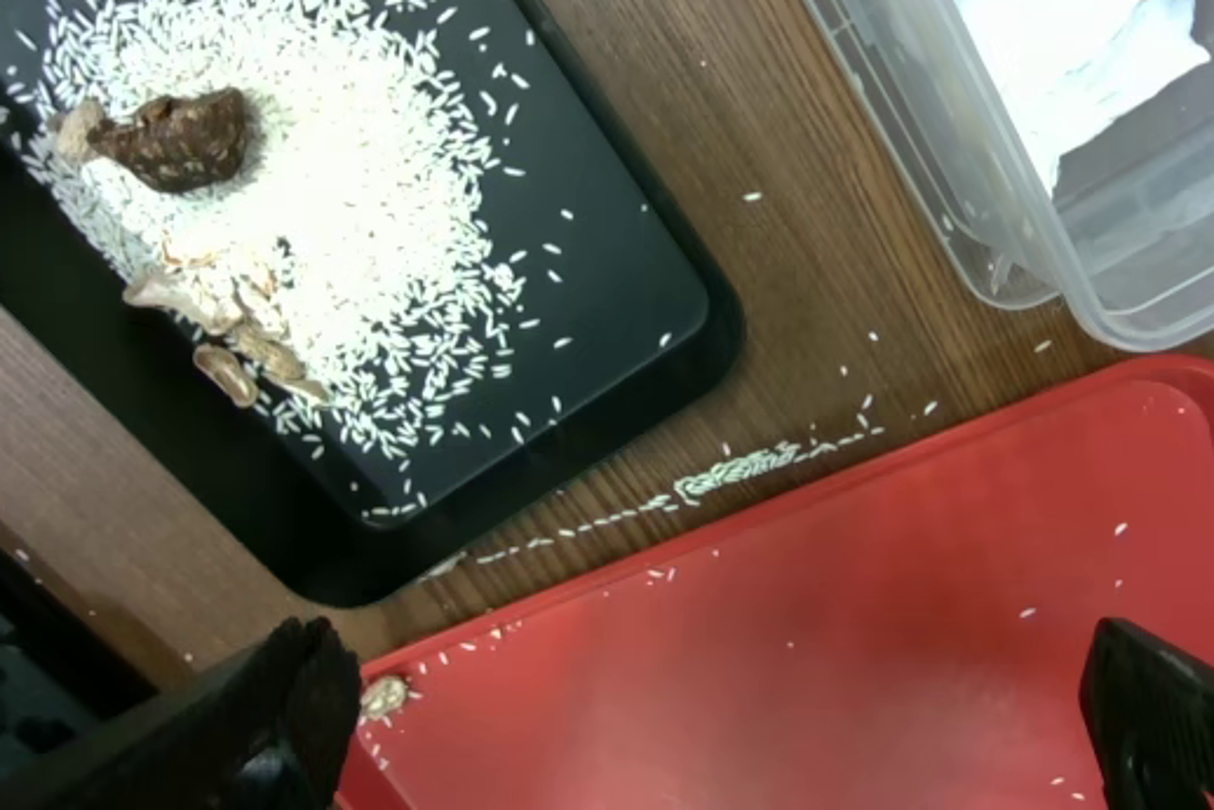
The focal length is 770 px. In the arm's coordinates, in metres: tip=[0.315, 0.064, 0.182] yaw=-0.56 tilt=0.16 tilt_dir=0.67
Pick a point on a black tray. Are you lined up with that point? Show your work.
Black tray: pixel (642, 292)
Where the gripper would land: (691, 322)
Offset right in the picture ≈ -0.017 m
Offset up in the picture ≈ 0.012 m
Picture right, in the arm's axes = (cos(yaw), sin(yaw)) = (cos(-0.56), sin(-0.56)) = (0.847, -0.531)
Picture up, in the arm's axes = (-sin(yaw), cos(yaw)) = (0.531, 0.847)
Move = offset right × picture right + offset up × picture up = -0.017 × (0.847, -0.531) + 0.012 × (0.531, 0.847) = (-0.008, 0.019) m
Target = tip + move = (0.315, 0.064) + (-0.008, 0.019) = (0.307, 0.083) m
Length of the move = √((-0.008)² + 0.019²) = 0.021 m
Lined up (within 0.02 m)? 0.021 ≥ 0.02, so no
